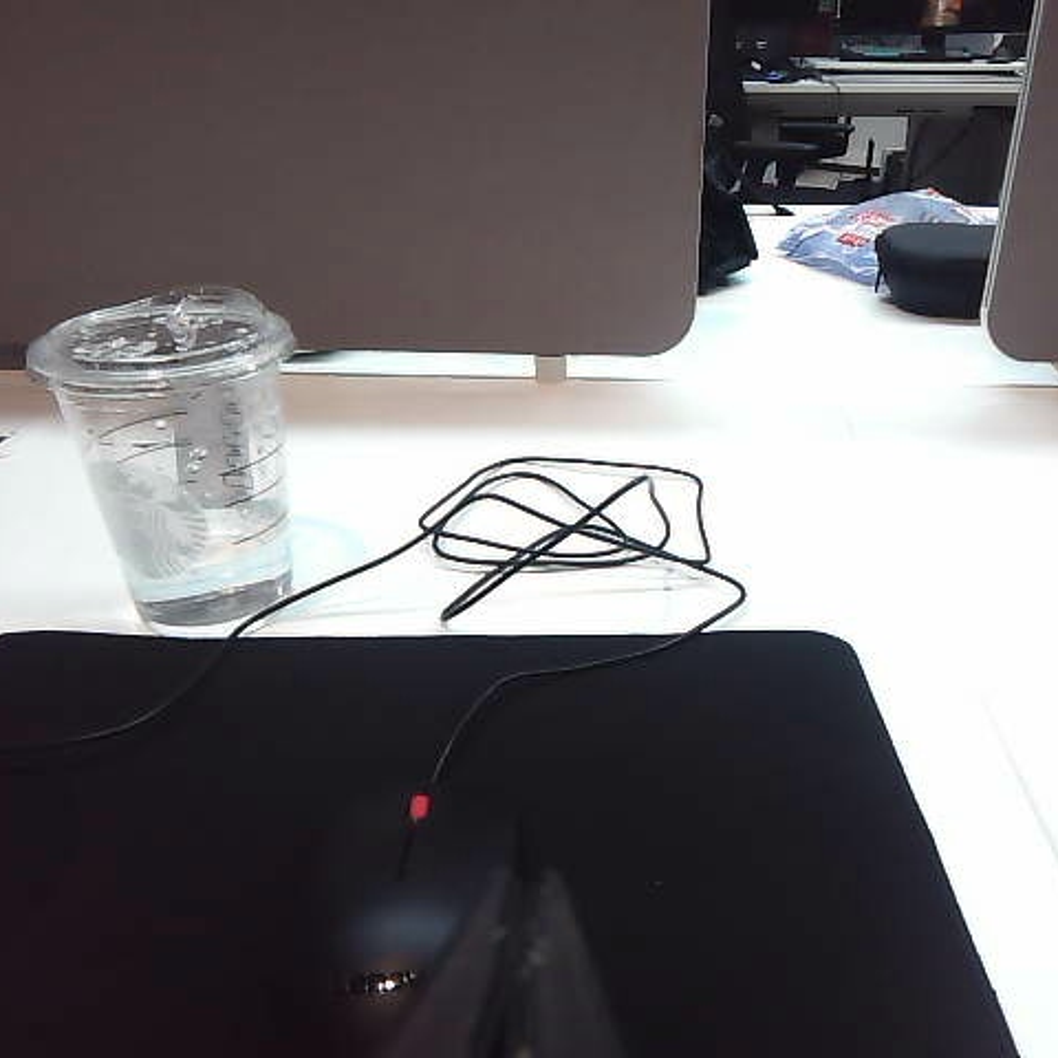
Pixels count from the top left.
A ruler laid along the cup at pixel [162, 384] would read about 13.5 cm.
